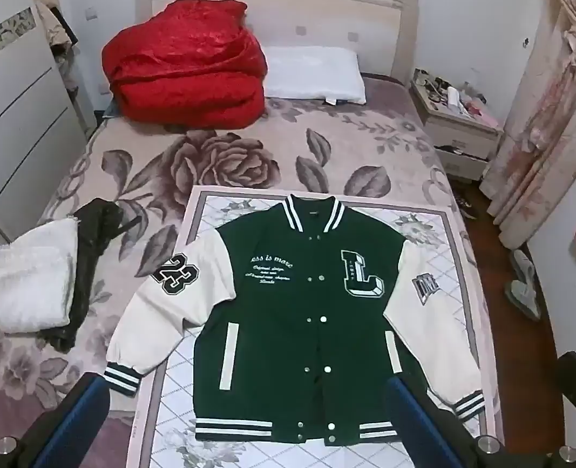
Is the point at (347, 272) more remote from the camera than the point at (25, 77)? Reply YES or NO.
NO
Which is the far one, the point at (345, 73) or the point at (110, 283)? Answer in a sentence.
As for the point at (345, 73) and the point at (110, 283), the farther away is the point at (345, 73).
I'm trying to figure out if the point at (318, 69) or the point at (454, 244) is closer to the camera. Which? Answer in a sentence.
Depth-wise, of the point at (318, 69) and the point at (454, 244), the nearer is the point at (454, 244).
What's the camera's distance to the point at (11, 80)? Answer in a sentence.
The point at (11, 80) appears at a camera distance of 104.1 cm.
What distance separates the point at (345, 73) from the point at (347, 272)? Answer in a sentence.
distance from the point at (345, 73) to the point at (347, 272) is roughly 103.5 cm
